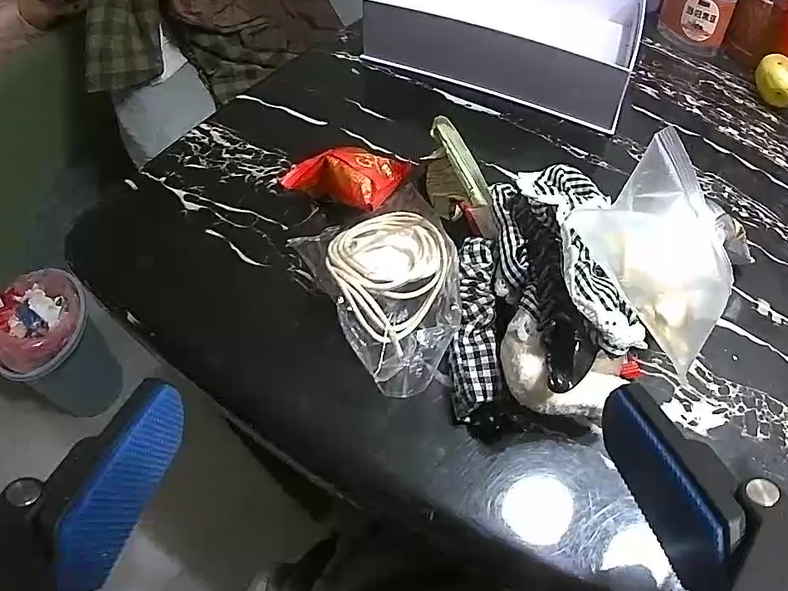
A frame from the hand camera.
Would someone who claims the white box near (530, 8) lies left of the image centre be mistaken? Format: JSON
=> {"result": "yes"}
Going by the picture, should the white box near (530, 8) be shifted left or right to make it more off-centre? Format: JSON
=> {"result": "right"}
